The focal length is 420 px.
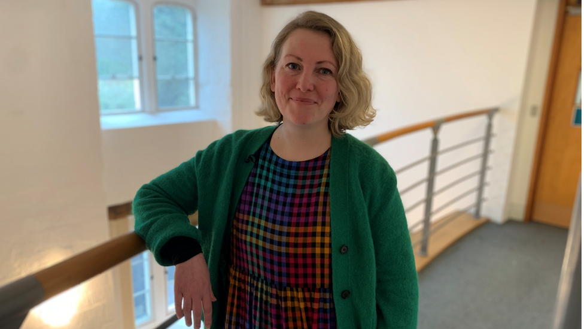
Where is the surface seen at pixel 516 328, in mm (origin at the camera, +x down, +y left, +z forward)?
(770, -1060, 1994)

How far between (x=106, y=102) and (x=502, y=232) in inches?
150

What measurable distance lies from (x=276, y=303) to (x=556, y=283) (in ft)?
7.48

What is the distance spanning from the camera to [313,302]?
837 mm

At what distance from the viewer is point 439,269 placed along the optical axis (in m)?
2.52

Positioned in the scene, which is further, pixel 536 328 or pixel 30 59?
pixel 30 59

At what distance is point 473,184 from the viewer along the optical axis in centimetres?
354

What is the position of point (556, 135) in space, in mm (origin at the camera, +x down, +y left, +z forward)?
(-225, -2029, 3240)

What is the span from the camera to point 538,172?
11.0 ft

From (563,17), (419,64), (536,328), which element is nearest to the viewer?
(536,328)

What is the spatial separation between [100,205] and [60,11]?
4.83ft

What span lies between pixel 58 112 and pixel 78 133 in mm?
202

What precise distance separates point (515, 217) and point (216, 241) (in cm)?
322

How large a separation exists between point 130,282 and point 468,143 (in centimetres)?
315

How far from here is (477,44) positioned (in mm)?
3246

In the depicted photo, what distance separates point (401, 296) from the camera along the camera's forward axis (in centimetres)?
86

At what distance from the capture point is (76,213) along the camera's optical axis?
3256 millimetres

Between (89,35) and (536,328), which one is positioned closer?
(536,328)

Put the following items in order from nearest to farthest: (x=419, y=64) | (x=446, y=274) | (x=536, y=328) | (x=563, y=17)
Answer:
(x=536, y=328) < (x=446, y=274) < (x=563, y=17) < (x=419, y=64)

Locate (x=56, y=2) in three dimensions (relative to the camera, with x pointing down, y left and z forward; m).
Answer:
(-1.14, 1.65, 2.97)

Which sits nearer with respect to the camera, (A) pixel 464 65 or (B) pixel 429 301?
(B) pixel 429 301

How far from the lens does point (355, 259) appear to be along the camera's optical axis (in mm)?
829

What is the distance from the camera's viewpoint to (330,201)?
0.82 m
